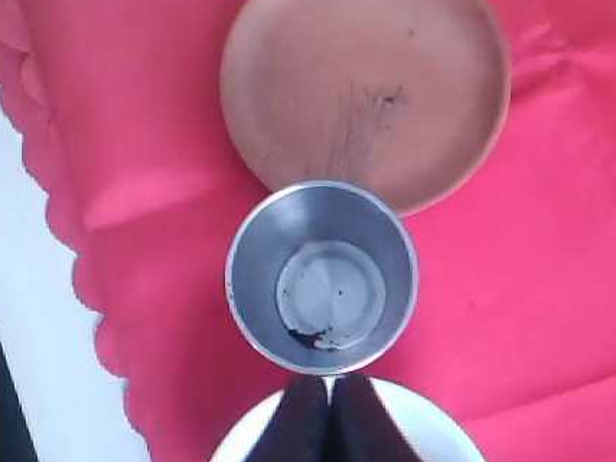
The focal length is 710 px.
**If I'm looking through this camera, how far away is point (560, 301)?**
approximately 35.0cm

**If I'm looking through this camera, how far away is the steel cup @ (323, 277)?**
approximately 36.5cm

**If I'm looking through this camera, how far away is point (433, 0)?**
approximately 37.9cm

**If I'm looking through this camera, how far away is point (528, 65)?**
approximately 37.3cm

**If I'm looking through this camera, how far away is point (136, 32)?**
approximately 39.6cm

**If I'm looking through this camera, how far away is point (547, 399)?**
approximately 34.2cm

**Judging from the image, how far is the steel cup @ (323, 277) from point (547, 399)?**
approximately 12.4cm

